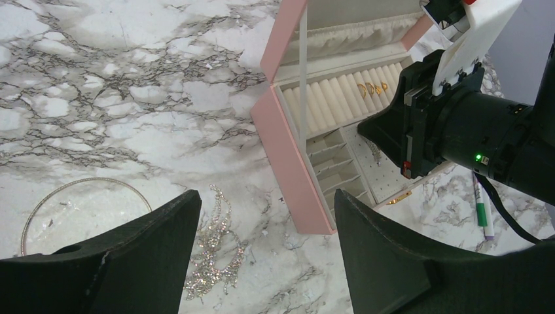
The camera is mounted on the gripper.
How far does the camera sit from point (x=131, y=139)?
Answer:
31.0cm
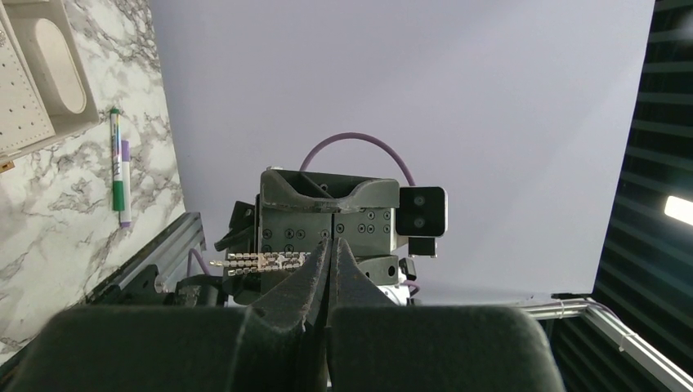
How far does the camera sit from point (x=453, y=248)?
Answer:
82.0cm
